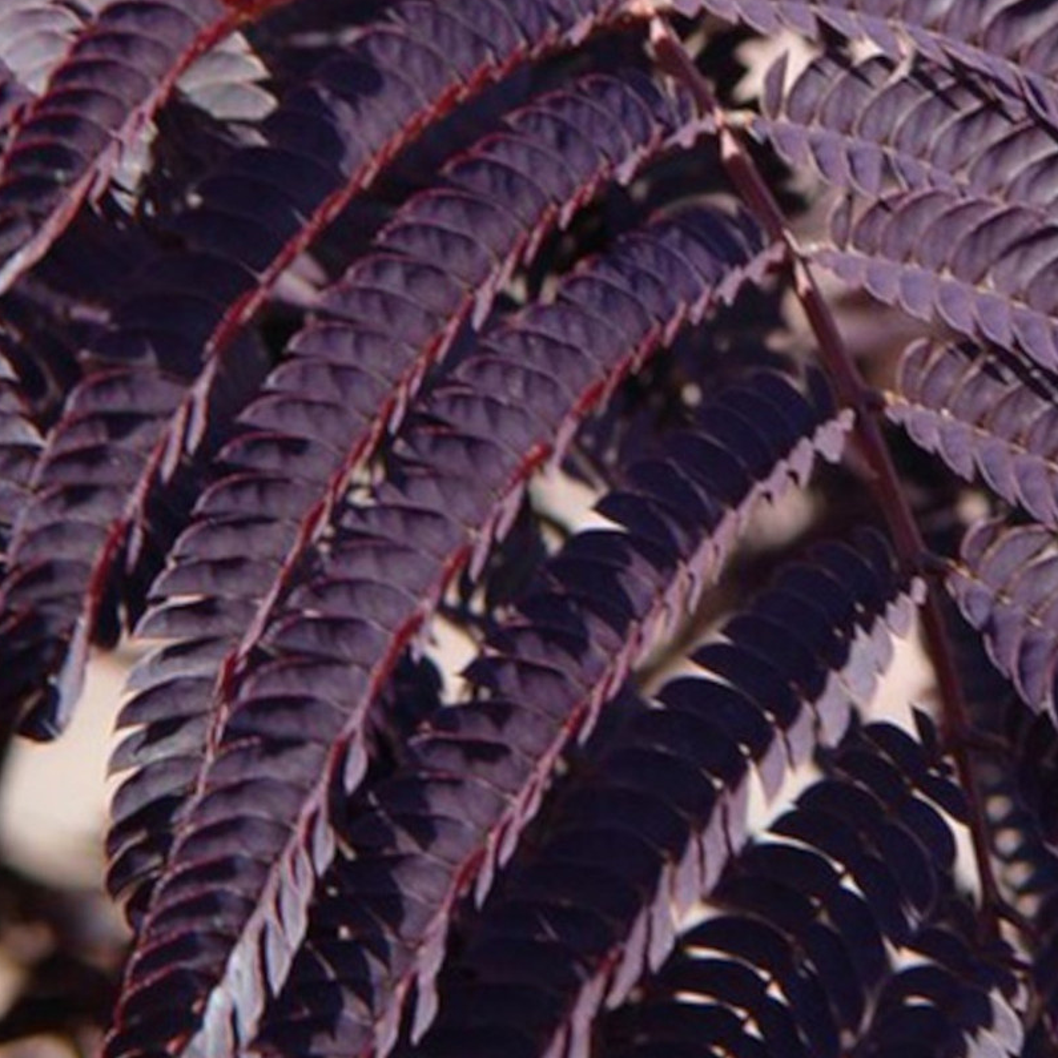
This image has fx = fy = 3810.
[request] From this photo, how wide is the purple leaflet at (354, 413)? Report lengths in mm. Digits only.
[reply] 15
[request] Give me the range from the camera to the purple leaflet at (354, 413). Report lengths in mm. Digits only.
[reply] 461
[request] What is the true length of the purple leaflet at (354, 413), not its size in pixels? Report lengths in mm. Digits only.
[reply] 113
